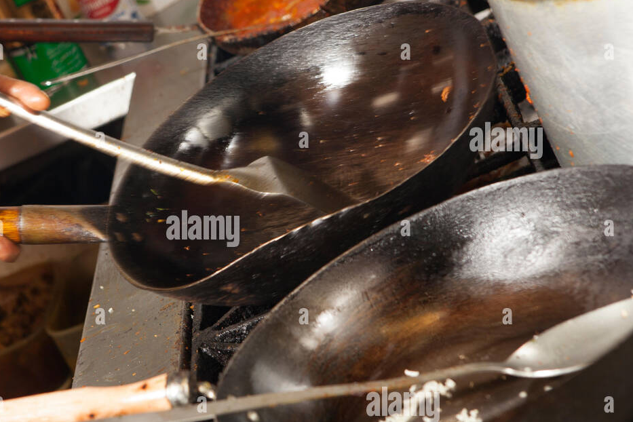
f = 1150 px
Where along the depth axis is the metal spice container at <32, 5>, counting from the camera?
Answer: The metal spice container at <32, 5> sits about 1.376 m away.
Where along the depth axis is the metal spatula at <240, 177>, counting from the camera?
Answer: The metal spatula at <240, 177> sits about 0.867 m away.
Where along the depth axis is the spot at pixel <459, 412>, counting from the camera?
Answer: The spot at pixel <459, 412> sits about 0.695 m away.
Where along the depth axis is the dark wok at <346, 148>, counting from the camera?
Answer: The dark wok at <346, 148> sits about 0.919 m away.
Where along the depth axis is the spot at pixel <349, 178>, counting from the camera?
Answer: The spot at pixel <349, 178> sits about 0.892 m away.
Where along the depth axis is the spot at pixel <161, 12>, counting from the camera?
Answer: The spot at pixel <161, 12> sits about 1.520 m away.
